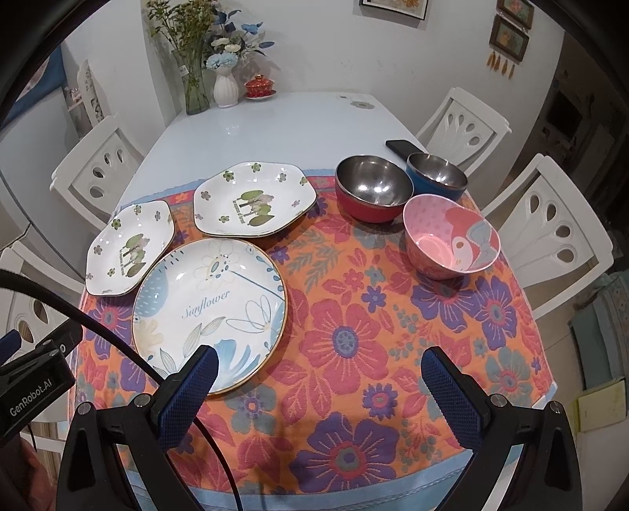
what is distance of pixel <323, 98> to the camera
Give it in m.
0.70 m
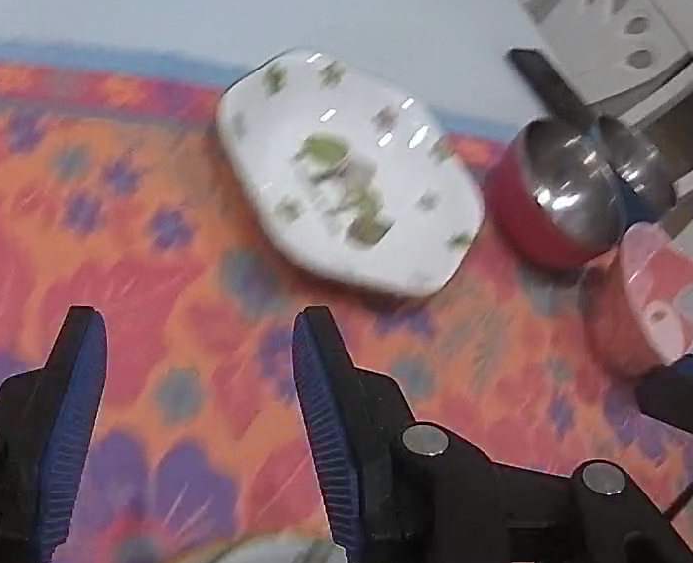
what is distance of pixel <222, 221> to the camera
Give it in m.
0.35 m
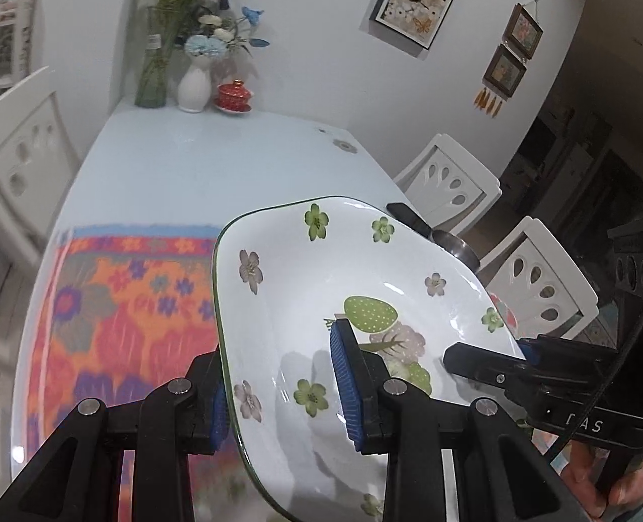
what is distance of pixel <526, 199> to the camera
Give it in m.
4.14 m
